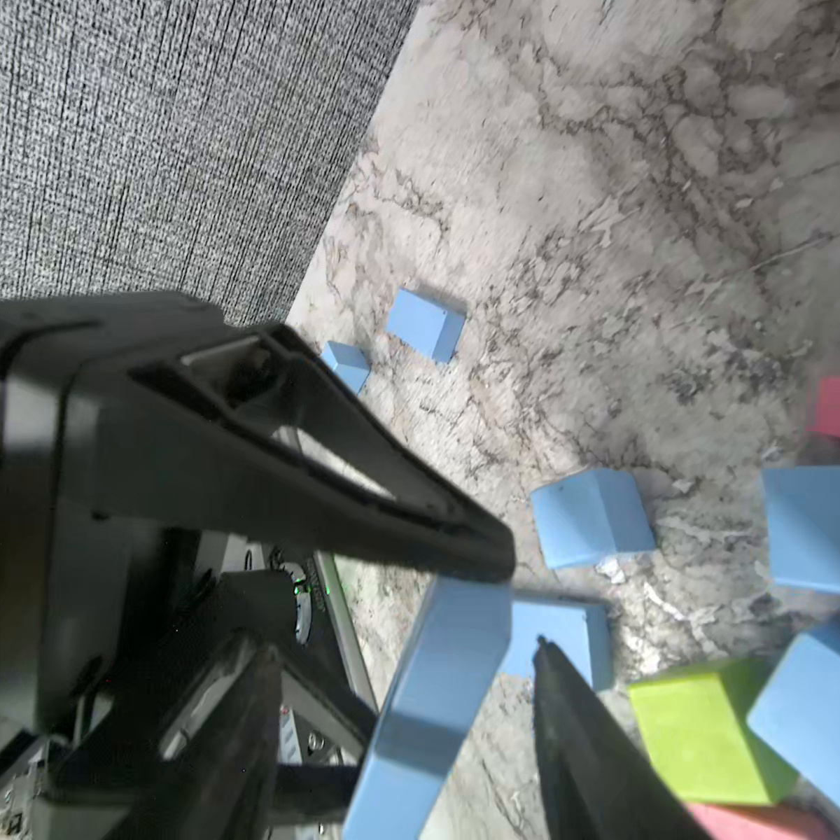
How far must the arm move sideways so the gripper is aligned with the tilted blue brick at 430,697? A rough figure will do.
Best guess: 4 mm to the right.
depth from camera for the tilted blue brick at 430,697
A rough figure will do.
Roughly 87 mm from the viewpoint.
